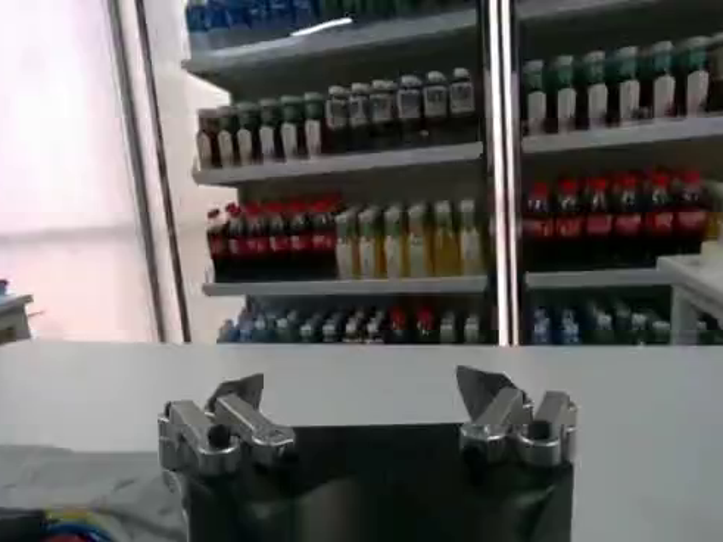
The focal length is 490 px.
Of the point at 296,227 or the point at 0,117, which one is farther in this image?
the point at 0,117

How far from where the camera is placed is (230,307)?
2.25 metres

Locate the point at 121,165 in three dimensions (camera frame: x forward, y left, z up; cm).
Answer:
(228.6, 113.8, 49.7)

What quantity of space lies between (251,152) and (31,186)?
5.419ft

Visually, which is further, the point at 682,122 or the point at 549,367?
the point at 682,122

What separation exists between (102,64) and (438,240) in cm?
184.5

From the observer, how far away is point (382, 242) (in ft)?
4.67

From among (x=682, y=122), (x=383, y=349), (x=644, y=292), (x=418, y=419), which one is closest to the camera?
(x=418, y=419)

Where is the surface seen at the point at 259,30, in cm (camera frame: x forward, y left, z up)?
(147.5, 30.8, 72.6)

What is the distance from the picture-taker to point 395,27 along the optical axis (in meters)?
1.34

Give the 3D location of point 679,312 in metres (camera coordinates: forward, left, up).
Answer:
(1.072, -0.696, -0.092)

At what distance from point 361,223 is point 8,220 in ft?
7.14

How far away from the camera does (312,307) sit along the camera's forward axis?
66.62 inches

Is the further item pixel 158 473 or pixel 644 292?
pixel 644 292

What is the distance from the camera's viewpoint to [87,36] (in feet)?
7.22

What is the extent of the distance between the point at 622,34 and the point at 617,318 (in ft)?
2.63

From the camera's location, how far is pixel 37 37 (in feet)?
7.43

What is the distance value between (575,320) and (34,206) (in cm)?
257.8

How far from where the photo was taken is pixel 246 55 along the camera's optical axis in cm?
141.9

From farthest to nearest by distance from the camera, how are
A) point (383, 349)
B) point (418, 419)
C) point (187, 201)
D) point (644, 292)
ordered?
point (187, 201) > point (644, 292) > point (383, 349) > point (418, 419)

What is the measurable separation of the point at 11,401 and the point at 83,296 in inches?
85.47

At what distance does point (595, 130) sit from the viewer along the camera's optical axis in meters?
1.24

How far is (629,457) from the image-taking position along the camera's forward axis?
1.225 feet
